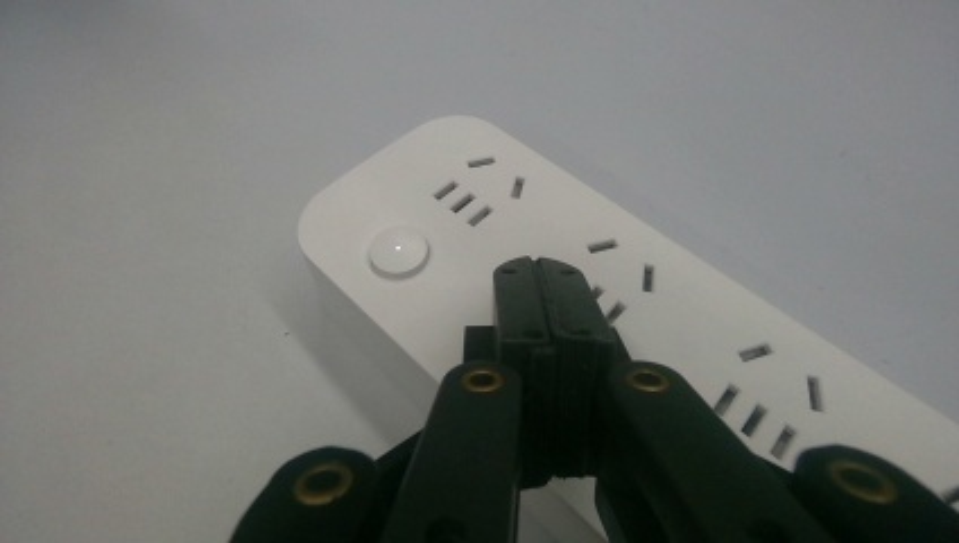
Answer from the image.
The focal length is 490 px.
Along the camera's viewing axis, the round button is 4.9 inches out.
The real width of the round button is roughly 0.6 inches.
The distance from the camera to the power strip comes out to 4.6 inches.
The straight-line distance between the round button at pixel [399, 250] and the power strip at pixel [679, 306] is 2.7 inches.
